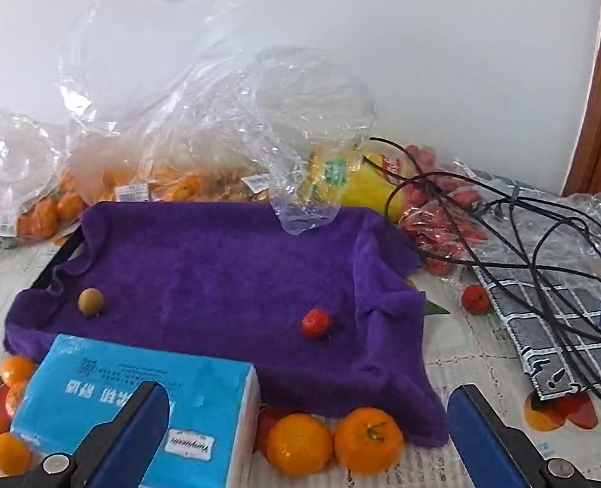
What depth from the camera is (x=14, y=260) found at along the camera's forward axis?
1.287 ft

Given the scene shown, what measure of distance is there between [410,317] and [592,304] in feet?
0.734

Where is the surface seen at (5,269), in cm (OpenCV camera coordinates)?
(-37.7, 2.1, 37.9)

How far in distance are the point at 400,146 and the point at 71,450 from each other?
0.483 meters

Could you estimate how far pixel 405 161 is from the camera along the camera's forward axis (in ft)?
1.521

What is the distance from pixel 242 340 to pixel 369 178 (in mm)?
239

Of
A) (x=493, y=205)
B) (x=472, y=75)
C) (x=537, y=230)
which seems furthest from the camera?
(x=472, y=75)

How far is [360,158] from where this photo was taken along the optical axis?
382mm

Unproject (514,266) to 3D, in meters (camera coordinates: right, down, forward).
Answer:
(0.208, 0.018, 0.328)

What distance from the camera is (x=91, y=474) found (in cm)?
6.0

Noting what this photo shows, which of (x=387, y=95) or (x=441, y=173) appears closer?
(x=441, y=173)

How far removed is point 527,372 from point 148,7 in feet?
1.563

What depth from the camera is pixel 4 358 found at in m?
0.274

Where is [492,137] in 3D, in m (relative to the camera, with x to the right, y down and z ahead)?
(0.283, -0.166, 0.500)

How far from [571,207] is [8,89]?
0.850m

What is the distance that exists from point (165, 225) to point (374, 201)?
0.778 feet

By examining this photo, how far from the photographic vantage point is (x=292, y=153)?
299mm

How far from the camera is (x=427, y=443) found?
0.223 meters

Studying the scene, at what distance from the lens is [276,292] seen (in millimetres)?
344

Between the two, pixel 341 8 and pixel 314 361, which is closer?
pixel 314 361

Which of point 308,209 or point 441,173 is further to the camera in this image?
point 441,173

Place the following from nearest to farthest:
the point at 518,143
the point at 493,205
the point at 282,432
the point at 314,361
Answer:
the point at 282,432 → the point at 314,361 → the point at 493,205 → the point at 518,143

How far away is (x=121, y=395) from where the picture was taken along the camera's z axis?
194 mm
